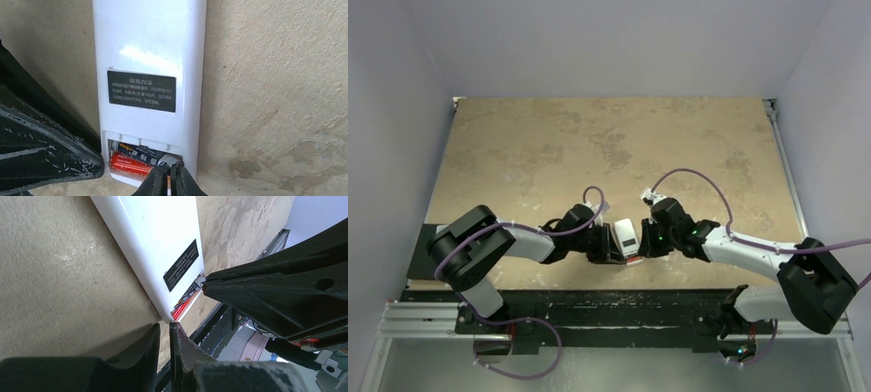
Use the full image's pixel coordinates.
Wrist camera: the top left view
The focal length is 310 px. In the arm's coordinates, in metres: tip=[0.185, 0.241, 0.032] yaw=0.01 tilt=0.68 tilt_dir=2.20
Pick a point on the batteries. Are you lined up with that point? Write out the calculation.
Batteries: pixel (138, 155)
Where the gripper would land if it went straight down: (186, 152)
Gap right in the image ≈ -0.021 m
Gap up in the image ≈ 0.000 m
Image right, in the arm's axes = (cos(yaw), sin(yaw)) = (cos(0.01), sin(0.01)) = (1.000, 0.010)
Image up, in the arm's axes = (-sin(yaw), cos(yaw)) = (-0.010, 1.000)
Move = gap right × image right + gap up × image up = -0.021 × (1.000, 0.010) + 0.000 × (-0.010, 1.000) = (-0.021, 0.000) m
Goal = tip + move = (0.185, 0.241) + (-0.021, 0.000) = (0.164, 0.241) m
Length of the move = √((-0.021)² + 0.000²) = 0.021 m
Lined up (within 0.02 m)? 0.021 ≥ 0.02, so no
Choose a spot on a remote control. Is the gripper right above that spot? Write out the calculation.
Remote control: pixel (146, 25)
Where the gripper would land if it went straight down: (186, 152)
Gap right in the image ≈ -0.012 m
Gap up in the image ≈ 0.066 m
Image right, in the arm's axes = (cos(yaw), sin(yaw)) = (cos(0.01), sin(0.01)) = (1.000, 0.010)
Image up, in the arm's axes = (-sin(yaw), cos(yaw)) = (-0.010, 1.000)
Move = gap right × image right + gap up × image up = -0.012 × (1.000, 0.010) + 0.066 × (-0.010, 1.000) = (-0.013, 0.066) m
Goal = tip + move = (0.185, 0.241) + (-0.013, 0.066) = (0.172, 0.307) m
Length of the move = √((-0.013)² + 0.066²) = 0.067 m
Lined up (within 0.02 m)? 0.067 ≥ 0.02, so no
